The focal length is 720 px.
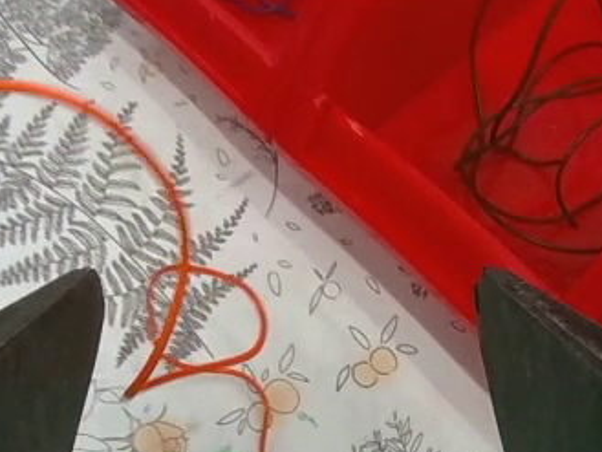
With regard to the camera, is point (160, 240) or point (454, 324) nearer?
point (454, 324)

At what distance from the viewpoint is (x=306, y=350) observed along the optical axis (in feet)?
0.829

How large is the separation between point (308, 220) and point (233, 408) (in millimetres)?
74

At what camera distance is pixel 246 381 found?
25.0cm

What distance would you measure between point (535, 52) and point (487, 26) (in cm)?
2.8

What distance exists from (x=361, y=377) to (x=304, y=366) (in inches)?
0.78

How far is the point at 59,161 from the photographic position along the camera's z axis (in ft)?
0.982

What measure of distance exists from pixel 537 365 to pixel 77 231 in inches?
8.31

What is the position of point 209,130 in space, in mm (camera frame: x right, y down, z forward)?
(-38, -40, 298)

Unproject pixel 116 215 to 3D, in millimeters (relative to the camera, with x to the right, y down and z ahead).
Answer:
(-73, -5, 285)

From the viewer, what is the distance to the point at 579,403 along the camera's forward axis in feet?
0.323

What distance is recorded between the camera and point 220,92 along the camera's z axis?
0.880 ft

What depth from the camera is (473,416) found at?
23.7 cm

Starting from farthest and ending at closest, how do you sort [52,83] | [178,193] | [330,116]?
[52,83], [178,193], [330,116]

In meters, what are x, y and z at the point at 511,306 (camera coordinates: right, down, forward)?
(0.037, 0.014, 0.128)

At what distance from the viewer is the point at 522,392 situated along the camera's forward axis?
0.123 meters

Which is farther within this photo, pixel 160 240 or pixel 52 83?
pixel 52 83

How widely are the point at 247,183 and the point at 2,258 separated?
101mm

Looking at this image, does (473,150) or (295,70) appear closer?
(295,70)

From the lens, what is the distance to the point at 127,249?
0.910ft

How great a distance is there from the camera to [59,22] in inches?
13.17

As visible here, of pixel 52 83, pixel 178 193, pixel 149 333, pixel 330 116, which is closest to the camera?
pixel 330 116

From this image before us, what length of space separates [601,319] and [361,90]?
0.367 feet
